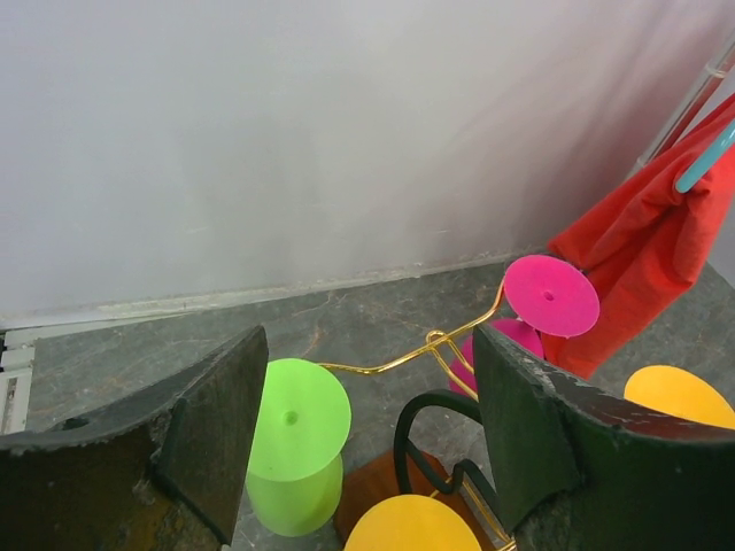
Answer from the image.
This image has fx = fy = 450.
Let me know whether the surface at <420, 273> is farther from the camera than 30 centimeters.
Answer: yes
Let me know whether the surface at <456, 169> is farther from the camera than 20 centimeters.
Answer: yes
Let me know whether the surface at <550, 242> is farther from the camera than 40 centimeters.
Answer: yes
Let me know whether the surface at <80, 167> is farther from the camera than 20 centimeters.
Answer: yes
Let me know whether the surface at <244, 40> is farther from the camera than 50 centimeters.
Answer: no
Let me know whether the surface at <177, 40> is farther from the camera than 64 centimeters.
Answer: no
